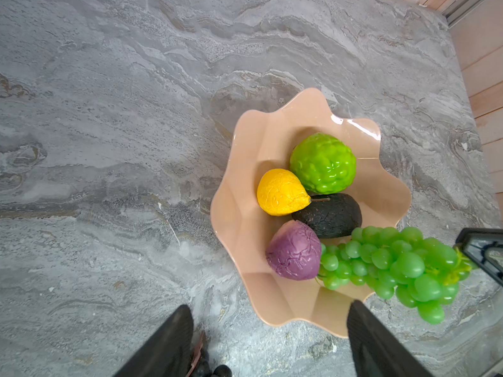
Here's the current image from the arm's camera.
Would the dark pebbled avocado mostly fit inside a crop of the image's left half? no
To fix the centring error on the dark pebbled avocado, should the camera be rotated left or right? right
